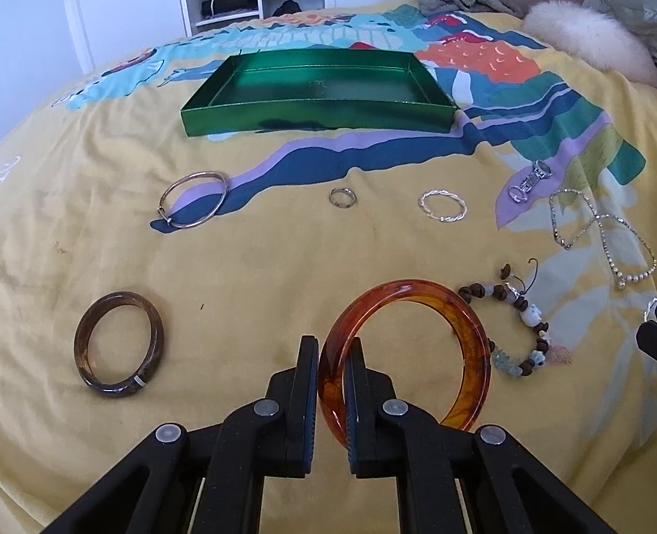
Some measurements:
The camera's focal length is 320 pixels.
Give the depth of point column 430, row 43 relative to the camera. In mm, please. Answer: 532
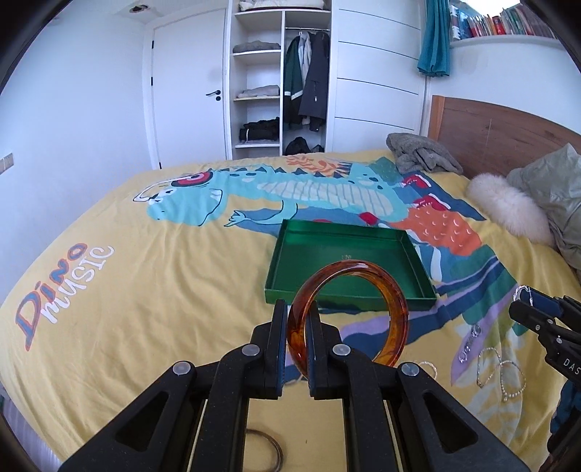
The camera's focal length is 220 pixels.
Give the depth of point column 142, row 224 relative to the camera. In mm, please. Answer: 549
